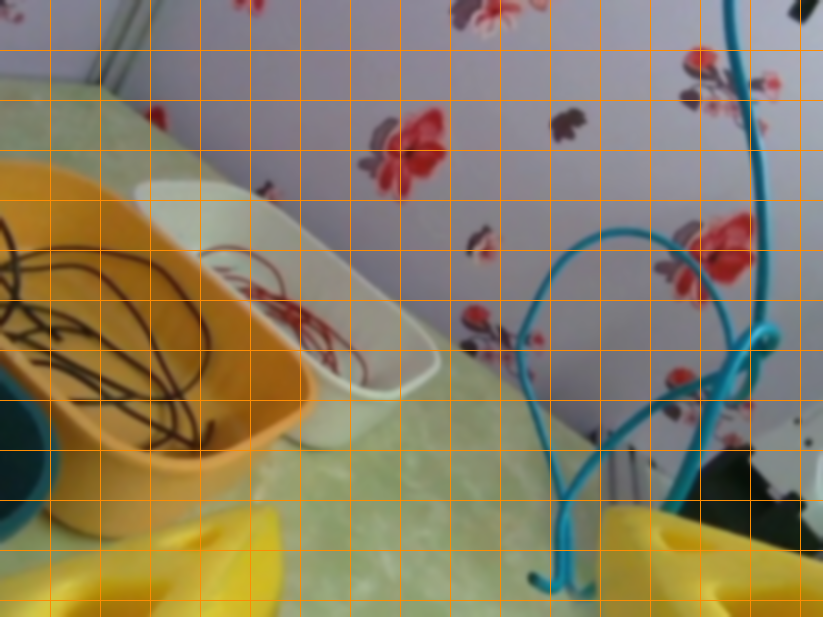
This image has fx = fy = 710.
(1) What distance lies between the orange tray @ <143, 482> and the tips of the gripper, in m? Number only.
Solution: 0.248
